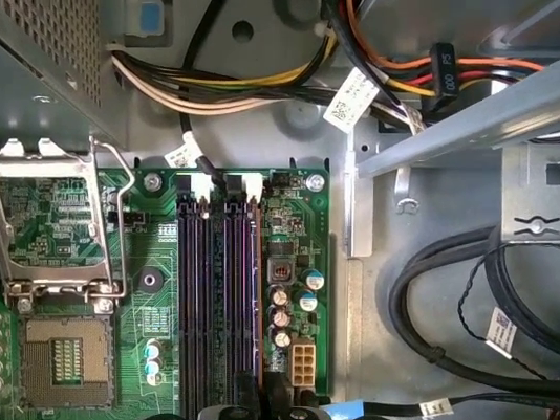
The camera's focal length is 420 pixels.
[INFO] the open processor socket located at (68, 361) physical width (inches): 1.6
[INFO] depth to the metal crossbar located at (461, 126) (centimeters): 10.5
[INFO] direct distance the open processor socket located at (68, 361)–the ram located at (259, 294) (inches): 3.6
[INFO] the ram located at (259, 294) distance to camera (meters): 0.175
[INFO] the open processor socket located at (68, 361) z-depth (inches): 7.3
